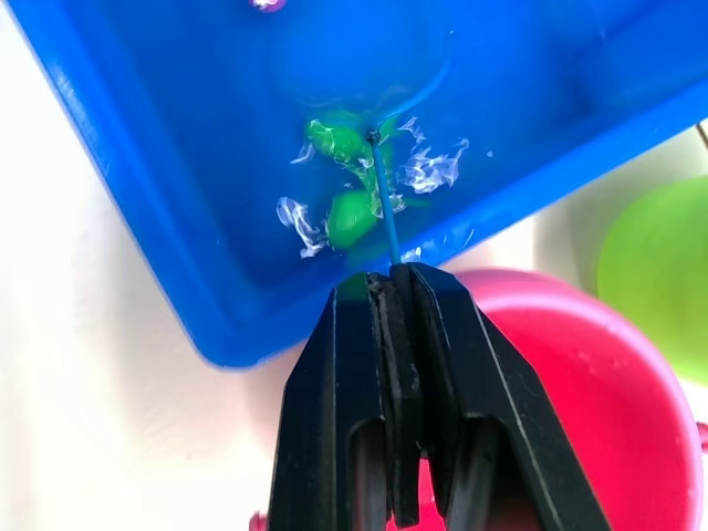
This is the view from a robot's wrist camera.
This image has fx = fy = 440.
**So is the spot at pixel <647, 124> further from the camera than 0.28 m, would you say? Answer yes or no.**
no

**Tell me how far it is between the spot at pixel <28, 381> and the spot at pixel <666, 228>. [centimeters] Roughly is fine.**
The distance is about 25 cm.

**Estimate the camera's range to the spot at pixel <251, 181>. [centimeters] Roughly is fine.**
That's 17 cm.

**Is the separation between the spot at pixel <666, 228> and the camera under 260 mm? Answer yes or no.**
yes

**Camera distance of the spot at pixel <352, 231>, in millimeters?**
166 mm from the camera.

